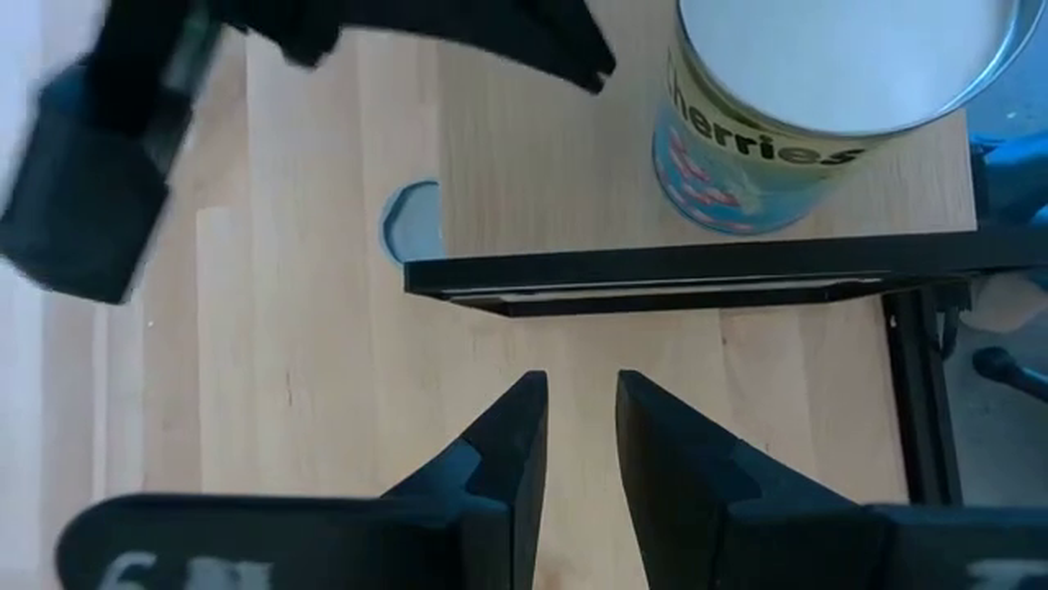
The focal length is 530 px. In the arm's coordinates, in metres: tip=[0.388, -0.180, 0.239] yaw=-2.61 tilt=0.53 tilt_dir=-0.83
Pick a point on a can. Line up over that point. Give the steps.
Can: pixel (711, 172)
Going straight down, the gripper lands at: (590, 392)
Error right in the picture ~ 0.037 m
Error up in the picture ~ 0.062 m
Picture right, in the arm's axes = (cos(yaw), sin(yaw)) = (cos(-2.61), sin(-2.61)) = (-0.862, -0.507)
Picture up, in the arm's axes = (-sin(yaw), cos(yaw)) = (0.507, -0.862)
Move = error right * picture right + error up * picture up = 0.037 * (-0.862, -0.507) + 0.062 * (0.507, -0.862) = (0.000, -0.072) m
Target = tip + move = (0.388, -0.180) + (0.000, -0.072) = (0.388, -0.252) m
Distance to move = sqrt(0.000**2 + (-0.072)**2) = 0.072 m
Already lined up (within 0.02 m)? 0.072 >= 0.02, so no
